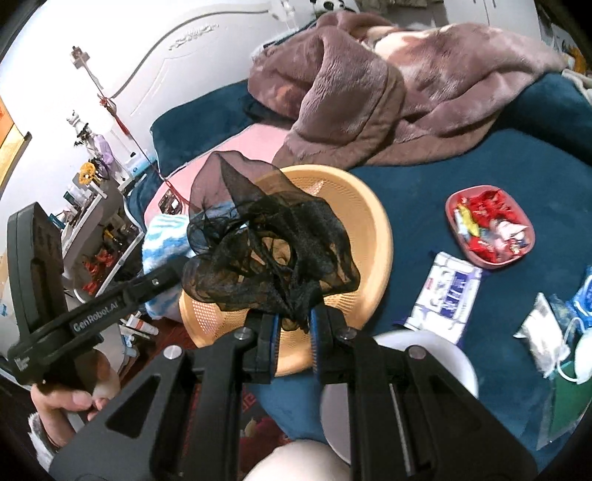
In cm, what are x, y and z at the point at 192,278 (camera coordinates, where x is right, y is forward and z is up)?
(-5.1, 10.6, -2.2)

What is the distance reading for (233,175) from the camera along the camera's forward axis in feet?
0.317

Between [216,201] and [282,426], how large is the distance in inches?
12.00

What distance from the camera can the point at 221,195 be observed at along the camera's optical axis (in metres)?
0.100

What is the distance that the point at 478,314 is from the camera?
0.643 feet

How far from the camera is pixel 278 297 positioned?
91 millimetres

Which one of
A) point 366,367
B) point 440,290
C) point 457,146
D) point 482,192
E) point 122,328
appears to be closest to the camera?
point 366,367

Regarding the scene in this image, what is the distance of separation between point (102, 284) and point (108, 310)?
102.2cm

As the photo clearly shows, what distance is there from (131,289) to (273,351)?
9.7 cm

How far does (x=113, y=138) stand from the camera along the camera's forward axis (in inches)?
28.80

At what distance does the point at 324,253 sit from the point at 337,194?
0.212m

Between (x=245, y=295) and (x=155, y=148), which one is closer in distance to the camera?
(x=245, y=295)

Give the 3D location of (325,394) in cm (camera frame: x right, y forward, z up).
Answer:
(2.1, 11.5, -9.9)

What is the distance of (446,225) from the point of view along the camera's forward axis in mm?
284

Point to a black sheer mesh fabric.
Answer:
(274, 252)

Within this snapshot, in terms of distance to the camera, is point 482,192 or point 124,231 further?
point 124,231

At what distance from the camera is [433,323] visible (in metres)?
0.202

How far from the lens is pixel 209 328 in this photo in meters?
0.248
